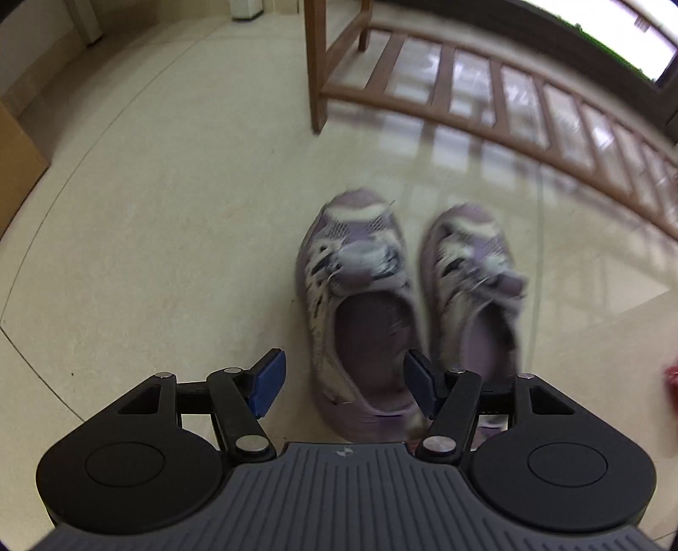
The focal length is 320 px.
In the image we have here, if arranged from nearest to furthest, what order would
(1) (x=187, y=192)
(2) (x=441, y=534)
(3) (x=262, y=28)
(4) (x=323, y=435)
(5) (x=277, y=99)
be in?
(2) (x=441, y=534) → (4) (x=323, y=435) → (1) (x=187, y=192) → (5) (x=277, y=99) → (3) (x=262, y=28)

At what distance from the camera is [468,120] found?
0.915ft

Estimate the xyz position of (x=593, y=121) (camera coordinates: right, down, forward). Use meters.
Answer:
(0.382, -0.243, 0.331)

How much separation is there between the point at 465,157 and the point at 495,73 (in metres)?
0.16

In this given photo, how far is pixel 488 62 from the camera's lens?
34.5 centimetres

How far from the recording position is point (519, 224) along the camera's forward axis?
11.73 inches

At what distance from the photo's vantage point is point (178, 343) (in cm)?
24.3

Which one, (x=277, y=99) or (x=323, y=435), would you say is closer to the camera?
(x=323, y=435)

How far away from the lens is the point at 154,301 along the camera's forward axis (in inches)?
10.06

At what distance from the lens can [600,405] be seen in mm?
228

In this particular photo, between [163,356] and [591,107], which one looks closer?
[163,356]

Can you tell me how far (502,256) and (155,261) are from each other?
1.044 feet

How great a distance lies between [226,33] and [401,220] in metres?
0.53

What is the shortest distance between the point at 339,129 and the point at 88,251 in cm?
32.4

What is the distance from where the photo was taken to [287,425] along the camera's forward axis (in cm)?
22.5

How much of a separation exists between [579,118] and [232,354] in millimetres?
518

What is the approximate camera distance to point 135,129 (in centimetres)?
34.1

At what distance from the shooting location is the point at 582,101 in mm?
337

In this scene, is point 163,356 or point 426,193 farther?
point 426,193

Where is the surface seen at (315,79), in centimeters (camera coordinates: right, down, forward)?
(-3.1, -19.8, 26.9)

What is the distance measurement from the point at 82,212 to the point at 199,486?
0.41 meters

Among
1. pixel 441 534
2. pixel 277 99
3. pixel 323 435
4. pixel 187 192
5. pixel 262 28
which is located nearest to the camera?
pixel 441 534

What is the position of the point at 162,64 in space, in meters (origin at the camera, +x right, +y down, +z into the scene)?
(-0.339, -0.395, 0.411)
